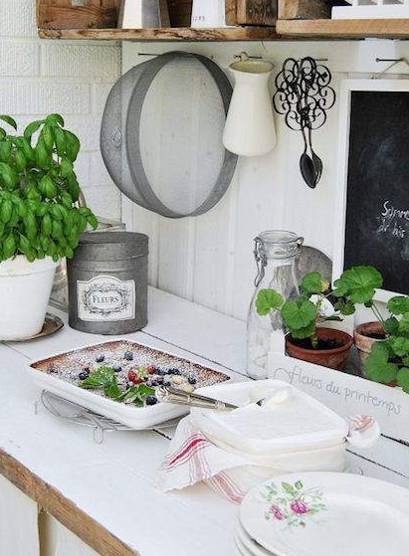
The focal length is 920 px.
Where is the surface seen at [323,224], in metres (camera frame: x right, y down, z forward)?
(0.21, -0.09, 1.61)

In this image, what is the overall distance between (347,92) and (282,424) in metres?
0.61

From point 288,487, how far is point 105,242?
0.78 meters

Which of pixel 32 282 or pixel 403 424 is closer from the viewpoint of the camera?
pixel 403 424

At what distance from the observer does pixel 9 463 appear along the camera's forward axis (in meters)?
1.23

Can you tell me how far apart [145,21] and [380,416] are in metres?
0.83

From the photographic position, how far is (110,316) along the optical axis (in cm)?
169

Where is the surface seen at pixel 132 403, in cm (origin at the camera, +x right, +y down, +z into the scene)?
(-10, 18, 130)

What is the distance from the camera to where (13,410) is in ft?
4.49

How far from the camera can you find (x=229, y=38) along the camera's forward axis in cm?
132

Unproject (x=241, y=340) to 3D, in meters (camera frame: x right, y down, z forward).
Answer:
(0.07, 0.11, 1.69)

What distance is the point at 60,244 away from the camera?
1574 millimetres

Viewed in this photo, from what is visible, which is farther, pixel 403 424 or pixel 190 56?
pixel 190 56

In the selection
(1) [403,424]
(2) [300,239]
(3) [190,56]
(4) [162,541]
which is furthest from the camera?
(3) [190,56]

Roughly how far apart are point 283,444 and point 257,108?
738 millimetres

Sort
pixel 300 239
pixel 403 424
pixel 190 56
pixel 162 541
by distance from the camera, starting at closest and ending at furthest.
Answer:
pixel 162 541, pixel 403 424, pixel 300 239, pixel 190 56

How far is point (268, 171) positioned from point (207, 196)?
0.15 meters

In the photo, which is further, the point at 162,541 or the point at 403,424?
the point at 403,424

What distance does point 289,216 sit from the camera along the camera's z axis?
1690mm

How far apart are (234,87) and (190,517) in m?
0.89

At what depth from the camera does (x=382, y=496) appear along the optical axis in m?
1.02

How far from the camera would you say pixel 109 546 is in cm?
105

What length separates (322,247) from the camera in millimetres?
1622
